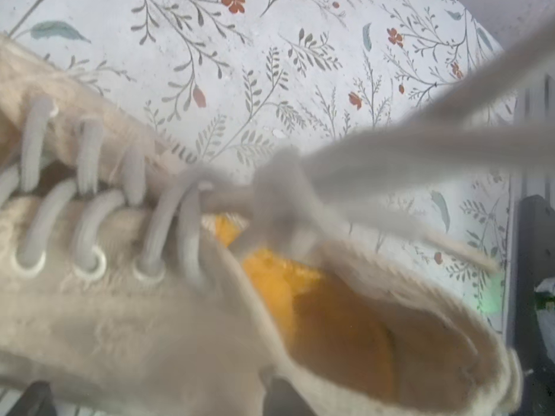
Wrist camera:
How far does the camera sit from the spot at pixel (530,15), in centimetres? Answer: In camera coordinates, the spot at pixel (530,15) has a depth of 49.7 cm.
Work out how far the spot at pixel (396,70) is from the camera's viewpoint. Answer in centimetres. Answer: The camera is separated from the spot at pixel (396,70) by 31.5 cm.
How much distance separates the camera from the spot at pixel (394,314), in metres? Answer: From the lens, the spot at pixel (394,314) is about 0.137 m away.
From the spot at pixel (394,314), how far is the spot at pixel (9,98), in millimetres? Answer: The distance of the spot at pixel (394,314) from the spot at pixel (9,98) is about 126 mm.
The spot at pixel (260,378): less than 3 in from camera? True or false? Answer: False.
